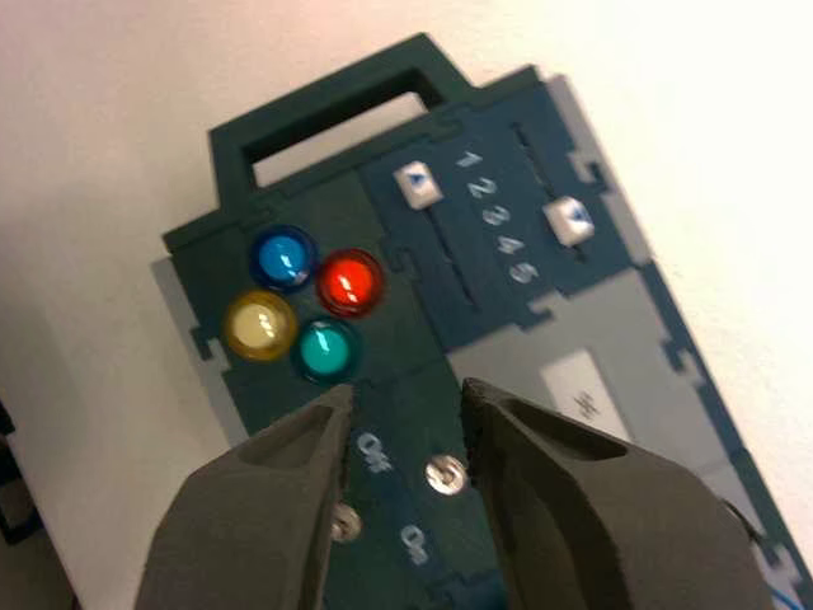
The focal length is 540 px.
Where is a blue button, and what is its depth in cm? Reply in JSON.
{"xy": [285, 257], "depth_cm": 25.0}
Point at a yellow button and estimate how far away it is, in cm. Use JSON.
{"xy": [259, 327], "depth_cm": 24.9}
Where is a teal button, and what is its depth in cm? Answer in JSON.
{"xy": [325, 352], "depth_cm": 24.8}
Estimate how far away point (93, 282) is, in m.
0.348
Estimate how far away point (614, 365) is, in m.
0.255
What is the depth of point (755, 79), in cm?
34.7
